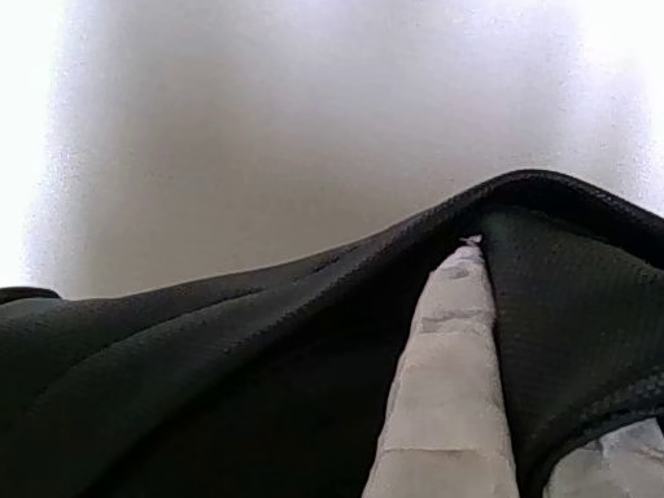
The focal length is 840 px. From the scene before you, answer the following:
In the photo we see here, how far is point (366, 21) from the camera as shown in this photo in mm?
382

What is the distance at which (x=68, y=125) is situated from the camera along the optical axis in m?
0.390

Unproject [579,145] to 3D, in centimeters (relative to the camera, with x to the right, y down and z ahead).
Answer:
(12.7, -5.2, 42.6)

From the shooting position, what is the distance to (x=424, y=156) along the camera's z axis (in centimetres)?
41.9

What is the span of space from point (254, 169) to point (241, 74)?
0.152 ft

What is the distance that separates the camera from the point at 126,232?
420mm

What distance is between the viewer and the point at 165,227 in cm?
42.1

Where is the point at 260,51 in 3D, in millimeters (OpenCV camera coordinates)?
(-30, -85, 384)

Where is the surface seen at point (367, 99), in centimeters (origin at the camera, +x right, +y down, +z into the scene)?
(1.8, -6.8, 40.0)

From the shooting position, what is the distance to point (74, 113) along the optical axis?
1.270 ft

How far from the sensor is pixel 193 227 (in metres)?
0.423

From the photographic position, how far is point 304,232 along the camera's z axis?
432 mm

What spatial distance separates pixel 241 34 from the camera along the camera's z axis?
1.242 feet
